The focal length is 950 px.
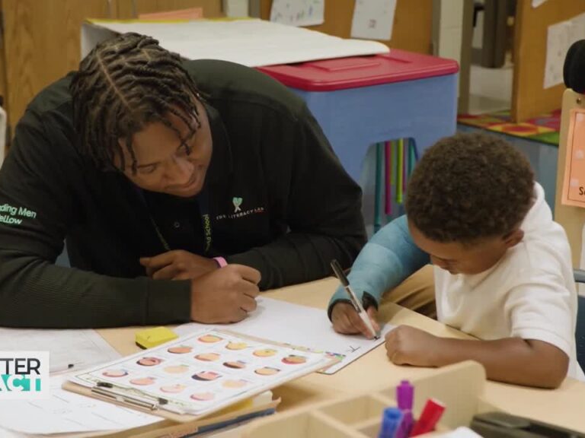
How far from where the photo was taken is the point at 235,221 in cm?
173

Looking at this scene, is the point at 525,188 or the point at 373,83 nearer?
the point at 525,188

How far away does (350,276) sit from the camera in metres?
1.55

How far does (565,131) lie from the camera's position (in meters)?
2.33

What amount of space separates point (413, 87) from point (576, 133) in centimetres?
62

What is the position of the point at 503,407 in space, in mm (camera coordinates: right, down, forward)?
(252, 226, 1139)

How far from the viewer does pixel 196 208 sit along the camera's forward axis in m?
1.70

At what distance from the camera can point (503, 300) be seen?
137cm

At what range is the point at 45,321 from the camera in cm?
149

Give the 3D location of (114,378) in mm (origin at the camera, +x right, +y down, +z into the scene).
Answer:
(-227, 204, 1213)

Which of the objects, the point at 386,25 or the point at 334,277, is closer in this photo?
the point at 334,277

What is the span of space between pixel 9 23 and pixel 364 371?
3.19 m

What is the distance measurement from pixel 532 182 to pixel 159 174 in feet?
1.86

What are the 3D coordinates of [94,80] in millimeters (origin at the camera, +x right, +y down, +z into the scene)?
(-309, -217, 1486)

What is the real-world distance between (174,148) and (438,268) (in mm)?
461

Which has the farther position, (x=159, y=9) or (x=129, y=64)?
(x=159, y=9)

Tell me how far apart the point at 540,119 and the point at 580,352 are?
3.88 metres

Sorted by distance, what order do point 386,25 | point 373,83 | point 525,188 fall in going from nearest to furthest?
1. point 525,188
2. point 373,83
3. point 386,25

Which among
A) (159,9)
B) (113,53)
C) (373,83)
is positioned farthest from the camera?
(159,9)

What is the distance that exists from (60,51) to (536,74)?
2.65 metres

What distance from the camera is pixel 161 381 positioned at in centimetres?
120

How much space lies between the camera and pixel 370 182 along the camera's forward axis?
4.33 meters

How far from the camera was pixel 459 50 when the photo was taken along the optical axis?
5483mm
